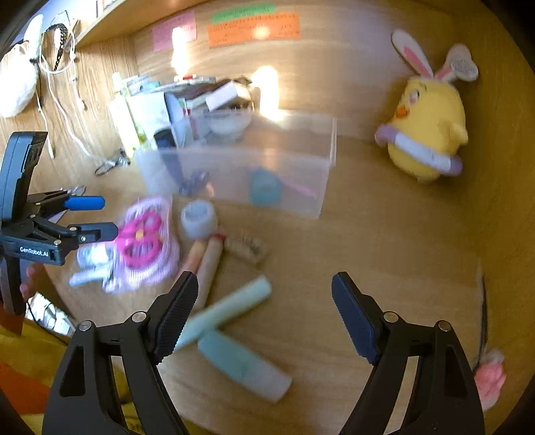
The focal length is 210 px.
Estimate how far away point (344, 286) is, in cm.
9.1
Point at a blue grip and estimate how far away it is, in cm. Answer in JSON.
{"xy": [95, 203], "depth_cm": 19.9}
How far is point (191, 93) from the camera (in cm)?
33.5
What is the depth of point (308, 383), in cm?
11.0
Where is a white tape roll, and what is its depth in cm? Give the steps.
Location: (199, 218)
Edge pixels: (182, 224), (216, 215)
Size in pixels = √((216 − 182)² + (224 − 215)²) = 35 px
Physical size ≈ 3.7 cm
Distance from the camera = focal length × physical size ÷ size in pixels = 210 × 3.7 ÷ 35 = 22.2 cm
